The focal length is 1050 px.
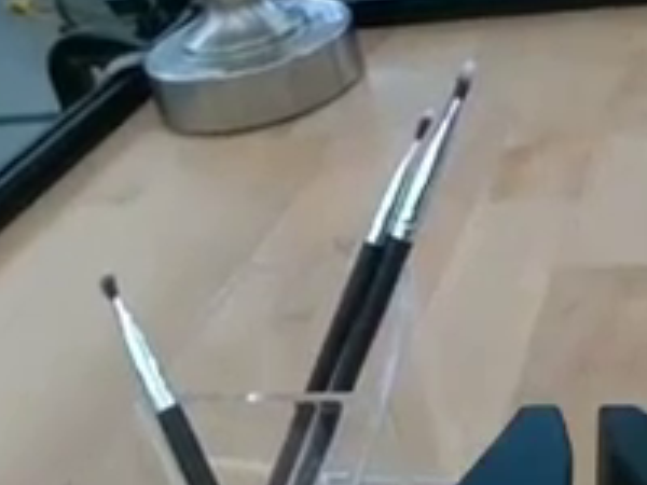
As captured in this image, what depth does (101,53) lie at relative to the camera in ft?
2.45

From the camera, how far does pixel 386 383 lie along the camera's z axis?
0.40 meters

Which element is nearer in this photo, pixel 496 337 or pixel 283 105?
pixel 496 337

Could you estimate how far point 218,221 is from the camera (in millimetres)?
555

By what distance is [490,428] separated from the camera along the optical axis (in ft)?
1.18

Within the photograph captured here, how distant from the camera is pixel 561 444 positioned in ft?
0.31

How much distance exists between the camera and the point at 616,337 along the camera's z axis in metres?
0.38

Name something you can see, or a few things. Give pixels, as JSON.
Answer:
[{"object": "clear shallow tray", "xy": [273, 438]}]

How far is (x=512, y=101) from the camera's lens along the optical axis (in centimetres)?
60.0

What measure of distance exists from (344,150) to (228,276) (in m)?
0.13

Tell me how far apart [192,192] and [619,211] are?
0.24m

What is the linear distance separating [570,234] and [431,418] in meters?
0.13

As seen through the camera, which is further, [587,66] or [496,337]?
[587,66]

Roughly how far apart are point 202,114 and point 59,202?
0.10 m

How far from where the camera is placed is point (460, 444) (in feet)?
1.17

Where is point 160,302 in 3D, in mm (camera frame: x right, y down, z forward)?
(-73, 28, 495)

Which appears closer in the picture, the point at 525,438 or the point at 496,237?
the point at 525,438

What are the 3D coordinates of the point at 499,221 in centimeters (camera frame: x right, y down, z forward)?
(8.3, -1.0, 48.2)
